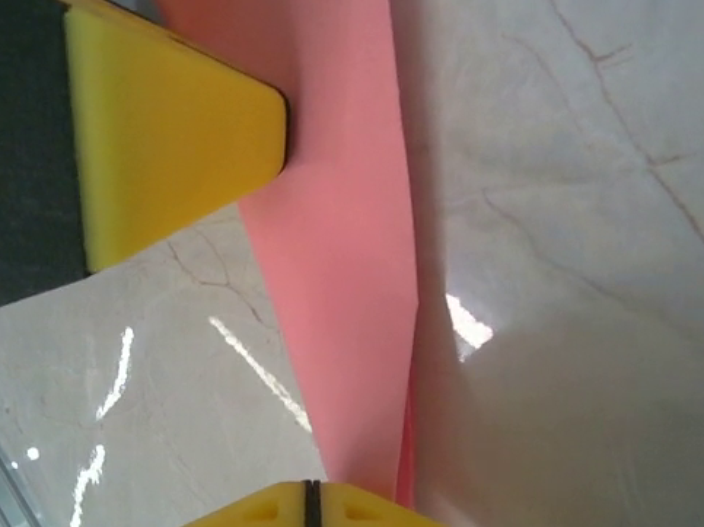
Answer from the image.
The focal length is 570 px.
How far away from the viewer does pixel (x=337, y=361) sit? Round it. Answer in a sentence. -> Pixel (x=337, y=361) sits 11 centimeters from the camera.
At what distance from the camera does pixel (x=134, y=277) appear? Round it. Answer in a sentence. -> The camera is separated from pixel (x=134, y=277) by 14 centimeters.
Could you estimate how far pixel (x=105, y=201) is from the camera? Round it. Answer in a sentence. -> Pixel (x=105, y=201) has a depth from the camera of 8 centimeters.
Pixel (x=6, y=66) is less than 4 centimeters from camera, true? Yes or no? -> No
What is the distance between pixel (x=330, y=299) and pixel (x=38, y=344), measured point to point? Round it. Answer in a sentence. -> Taking depth into account, pixel (x=330, y=299) and pixel (x=38, y=344) are 13 centimeters apart.
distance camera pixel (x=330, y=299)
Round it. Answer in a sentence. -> The estimated depth of pixel (x=330, y=299) from the camera is 11 centimeters.
